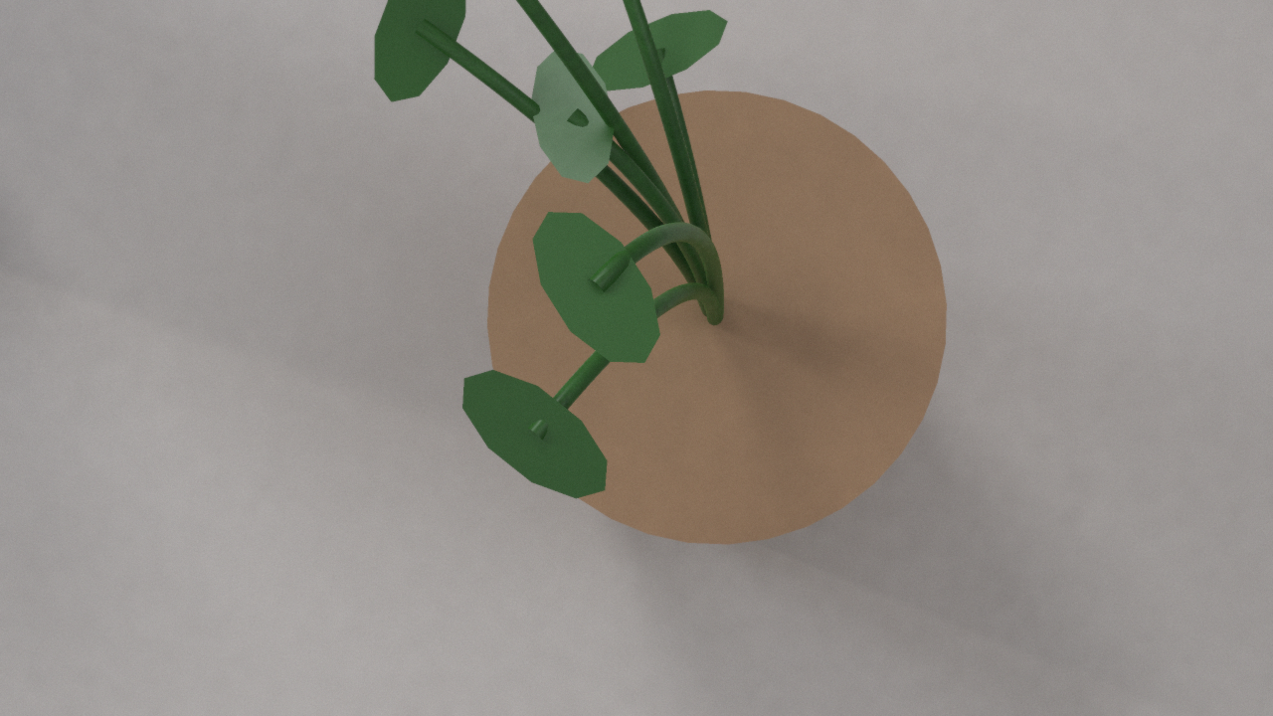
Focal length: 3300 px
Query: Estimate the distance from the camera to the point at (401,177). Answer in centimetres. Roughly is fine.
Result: 97 centimeters
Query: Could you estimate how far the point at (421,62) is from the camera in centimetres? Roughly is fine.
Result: 76 centimeters
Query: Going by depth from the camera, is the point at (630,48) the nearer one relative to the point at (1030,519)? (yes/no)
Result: Yes
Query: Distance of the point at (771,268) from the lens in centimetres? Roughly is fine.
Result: 86 centimeters
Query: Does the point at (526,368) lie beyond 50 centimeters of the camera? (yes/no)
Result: Yes
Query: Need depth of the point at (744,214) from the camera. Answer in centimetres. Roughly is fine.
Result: 86 centimeters
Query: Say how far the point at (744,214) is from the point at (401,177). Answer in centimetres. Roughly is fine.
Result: 15 centimeters
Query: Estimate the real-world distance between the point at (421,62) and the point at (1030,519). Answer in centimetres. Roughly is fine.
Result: 28 centimeters
